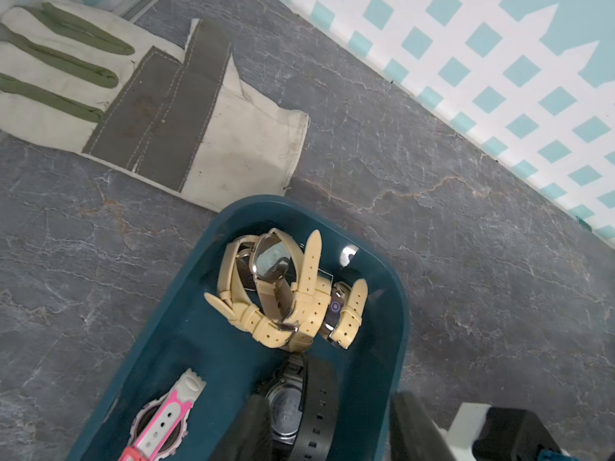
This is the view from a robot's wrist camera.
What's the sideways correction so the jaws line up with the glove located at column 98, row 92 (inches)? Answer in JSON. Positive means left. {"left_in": 7.6}
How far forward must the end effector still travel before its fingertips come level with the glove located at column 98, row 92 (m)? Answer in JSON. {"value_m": 0.241}
